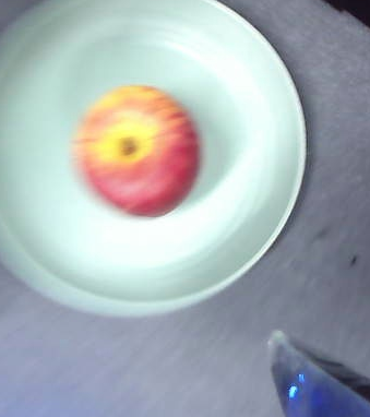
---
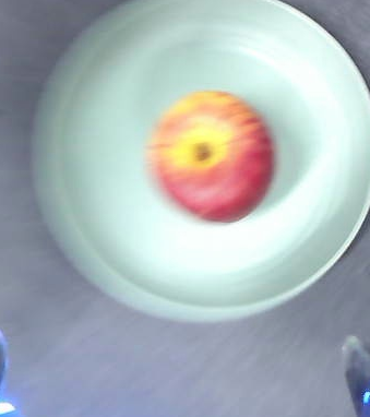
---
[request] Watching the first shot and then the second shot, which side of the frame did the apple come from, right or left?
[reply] Left.
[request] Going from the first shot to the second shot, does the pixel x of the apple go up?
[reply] Yes.
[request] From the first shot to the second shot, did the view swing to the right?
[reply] No.
